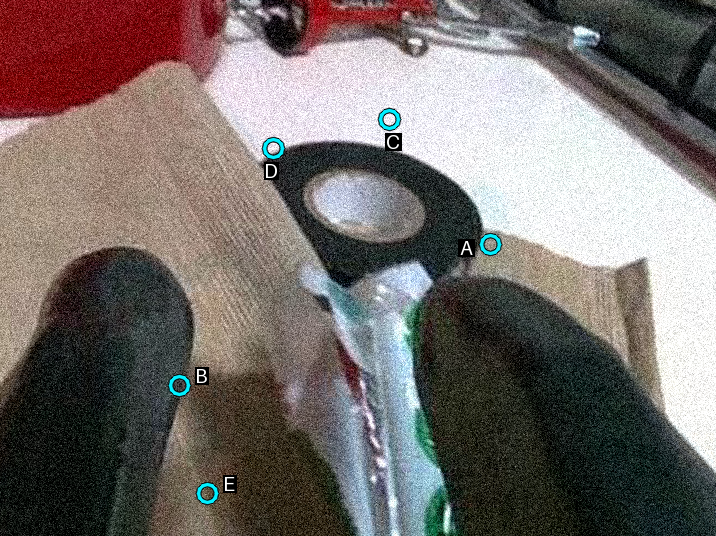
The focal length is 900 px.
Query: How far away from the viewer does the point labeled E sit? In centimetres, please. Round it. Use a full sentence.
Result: The distance between the lens and the point labeled E is 19 centimetres.
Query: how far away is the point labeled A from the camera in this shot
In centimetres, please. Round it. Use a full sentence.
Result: The range from the camera to the point labeled A is 31 centimetres.
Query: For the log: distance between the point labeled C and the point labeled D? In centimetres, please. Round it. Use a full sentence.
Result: The point labeled C and the point labeled D sit about 6 centimetres from each other.
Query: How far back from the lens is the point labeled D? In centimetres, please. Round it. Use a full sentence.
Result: Along the camera's viewing axis, the point labeled D is 34 centimetres out.
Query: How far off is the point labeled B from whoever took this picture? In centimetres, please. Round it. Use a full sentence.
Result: Seen from the camera, the point labeled B lies at a depth of 9 centimetres.
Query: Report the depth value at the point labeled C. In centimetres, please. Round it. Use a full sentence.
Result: In this image, the depth of the point labeled C is roughly 37 centimetres.
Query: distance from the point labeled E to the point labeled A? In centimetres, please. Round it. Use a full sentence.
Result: From the point labeled E to the point labeled A it is 15 centimetres.
